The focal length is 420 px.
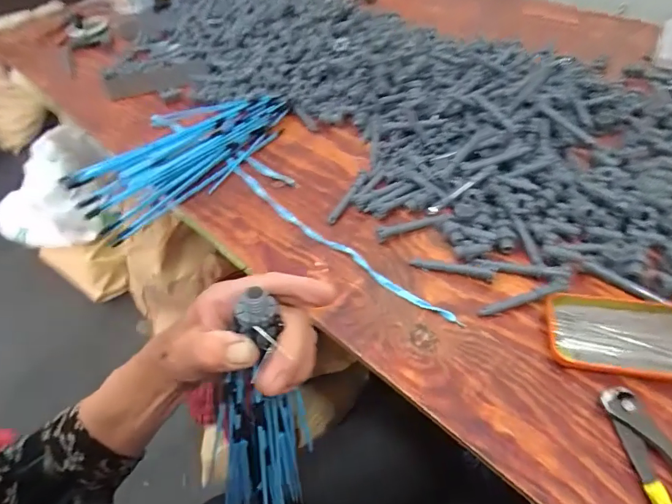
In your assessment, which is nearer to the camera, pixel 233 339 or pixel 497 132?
pixel 233 339

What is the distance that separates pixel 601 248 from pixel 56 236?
4.809 ft

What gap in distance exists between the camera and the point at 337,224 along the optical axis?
21.41 inches

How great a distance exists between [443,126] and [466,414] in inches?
15.65

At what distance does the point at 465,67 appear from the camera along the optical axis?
0.655 m

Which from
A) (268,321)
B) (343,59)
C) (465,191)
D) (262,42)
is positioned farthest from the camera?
(262,42)

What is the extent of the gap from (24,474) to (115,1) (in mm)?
1266

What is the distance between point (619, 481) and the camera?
0.328 meters

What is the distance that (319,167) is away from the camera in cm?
63.3

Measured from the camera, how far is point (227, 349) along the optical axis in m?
0.249

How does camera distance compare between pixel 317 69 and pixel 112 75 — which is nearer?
pixel 317 69

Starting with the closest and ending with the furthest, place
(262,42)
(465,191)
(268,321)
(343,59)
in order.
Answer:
(268,321), (465,191), (343,59), (262,42)

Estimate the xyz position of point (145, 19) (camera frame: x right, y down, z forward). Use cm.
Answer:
(-50.4, -61.5, 111.9)

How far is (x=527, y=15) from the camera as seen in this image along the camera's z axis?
948 millimetres

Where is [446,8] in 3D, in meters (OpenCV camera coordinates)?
(0.266, -0.587, 0.998)

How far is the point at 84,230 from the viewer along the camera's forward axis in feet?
4.358

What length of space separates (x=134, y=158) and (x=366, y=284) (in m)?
0.379

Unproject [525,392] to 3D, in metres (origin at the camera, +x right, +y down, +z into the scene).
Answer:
(0.176, 0.130, 0.383)

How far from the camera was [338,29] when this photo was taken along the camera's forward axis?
804 mm

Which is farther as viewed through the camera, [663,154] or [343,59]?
[343,59]

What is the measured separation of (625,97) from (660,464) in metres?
0.529

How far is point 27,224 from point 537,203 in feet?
5.515

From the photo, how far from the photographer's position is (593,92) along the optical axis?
0.624m
